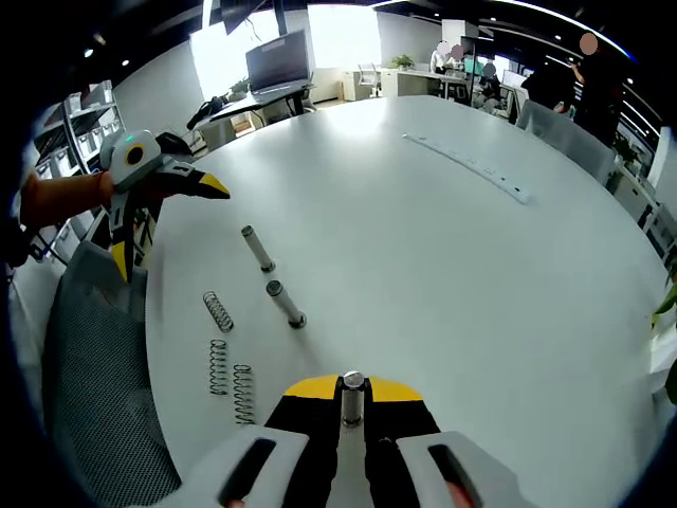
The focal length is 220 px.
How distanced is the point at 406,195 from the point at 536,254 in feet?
0.65

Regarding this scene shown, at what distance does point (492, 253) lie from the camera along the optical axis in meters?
0.22

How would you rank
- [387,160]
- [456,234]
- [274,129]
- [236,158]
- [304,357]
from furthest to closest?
[274,129] > [236,158] > [387,160] > [456,234] > [304,357]

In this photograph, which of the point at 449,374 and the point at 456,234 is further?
the point at 456,234

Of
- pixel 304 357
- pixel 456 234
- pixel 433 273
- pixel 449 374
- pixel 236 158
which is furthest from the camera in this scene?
pixel 236 158

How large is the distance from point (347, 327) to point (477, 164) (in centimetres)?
38.3

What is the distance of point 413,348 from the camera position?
6.79 inches

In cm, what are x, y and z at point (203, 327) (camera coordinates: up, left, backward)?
(-6.2, 15.6, -19.8)

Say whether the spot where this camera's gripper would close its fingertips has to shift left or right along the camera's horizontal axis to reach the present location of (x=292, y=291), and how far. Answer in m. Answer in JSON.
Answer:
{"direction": "left", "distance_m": 0.060}

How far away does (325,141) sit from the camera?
44.0 centimetres

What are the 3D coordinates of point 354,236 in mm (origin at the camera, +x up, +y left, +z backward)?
(37, -6, -253)

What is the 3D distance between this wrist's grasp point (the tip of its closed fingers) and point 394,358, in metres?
0.06

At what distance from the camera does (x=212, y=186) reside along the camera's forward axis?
0.23 m

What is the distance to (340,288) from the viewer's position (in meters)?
0.21

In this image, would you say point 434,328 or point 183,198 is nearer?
point 434,328

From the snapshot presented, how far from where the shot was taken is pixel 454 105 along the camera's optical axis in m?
0.67

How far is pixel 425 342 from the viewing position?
174 mm

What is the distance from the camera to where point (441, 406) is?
5.52 inches

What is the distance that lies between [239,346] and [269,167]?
0.35m

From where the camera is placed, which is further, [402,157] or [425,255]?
[402,157]

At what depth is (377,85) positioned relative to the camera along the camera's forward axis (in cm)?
308.3

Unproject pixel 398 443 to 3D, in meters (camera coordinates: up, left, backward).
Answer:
(-0.056, -0.016, -0.055)

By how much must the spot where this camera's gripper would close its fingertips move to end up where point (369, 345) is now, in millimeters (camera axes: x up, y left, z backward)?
(-1, -13, -53)

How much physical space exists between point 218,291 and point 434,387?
0.784ft

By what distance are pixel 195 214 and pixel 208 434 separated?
0.36 m

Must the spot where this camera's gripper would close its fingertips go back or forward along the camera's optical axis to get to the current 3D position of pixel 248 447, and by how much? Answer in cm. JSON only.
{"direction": "back", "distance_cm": 7.9}

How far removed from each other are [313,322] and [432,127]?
0.56 meters
